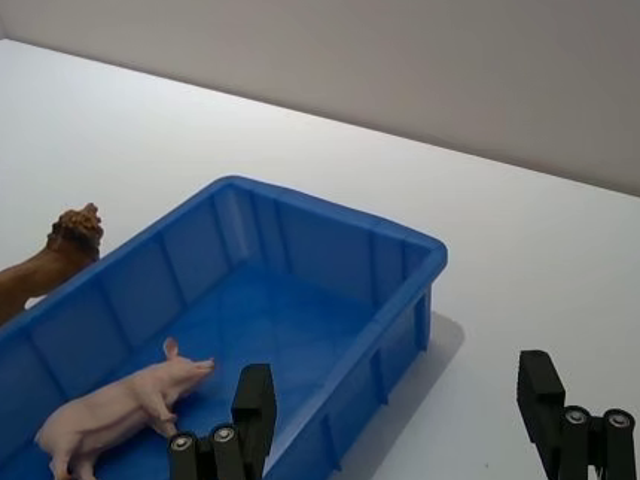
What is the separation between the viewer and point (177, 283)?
40.5cm

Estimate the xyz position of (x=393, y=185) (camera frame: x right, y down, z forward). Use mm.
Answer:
(67, -49, 524)

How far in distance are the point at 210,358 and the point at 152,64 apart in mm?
525

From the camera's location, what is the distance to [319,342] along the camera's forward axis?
384 mm

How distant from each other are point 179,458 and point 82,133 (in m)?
0.59

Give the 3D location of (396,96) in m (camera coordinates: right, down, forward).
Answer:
(0.077, -0.145, 0.582)

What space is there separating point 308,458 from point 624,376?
0.20m

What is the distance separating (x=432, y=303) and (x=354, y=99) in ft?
0.95

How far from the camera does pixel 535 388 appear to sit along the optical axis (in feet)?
0.50

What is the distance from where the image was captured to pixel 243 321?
15.92 inches

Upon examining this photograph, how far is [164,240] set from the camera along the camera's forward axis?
38.6 cm

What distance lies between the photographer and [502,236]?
449mm

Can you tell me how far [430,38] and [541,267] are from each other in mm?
239

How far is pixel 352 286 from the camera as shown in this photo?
40.0 centimetres

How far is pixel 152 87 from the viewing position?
0.75 metres

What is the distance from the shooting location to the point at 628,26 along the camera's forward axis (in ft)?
1.36

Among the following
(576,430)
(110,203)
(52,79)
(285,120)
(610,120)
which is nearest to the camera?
(576,430)

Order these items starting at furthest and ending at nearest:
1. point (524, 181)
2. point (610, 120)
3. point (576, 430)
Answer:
1. point (524, 181)
2. point (610, 120)
3. point (576, 430)

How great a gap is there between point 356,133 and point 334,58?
0.265 ft

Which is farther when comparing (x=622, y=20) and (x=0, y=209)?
(x=0, y=209)

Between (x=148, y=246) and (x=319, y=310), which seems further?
(x=319, y=310)

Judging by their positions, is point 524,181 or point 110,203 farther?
point 110,203

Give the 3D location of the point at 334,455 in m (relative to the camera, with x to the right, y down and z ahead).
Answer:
(0.008, 0.109, 0.300)
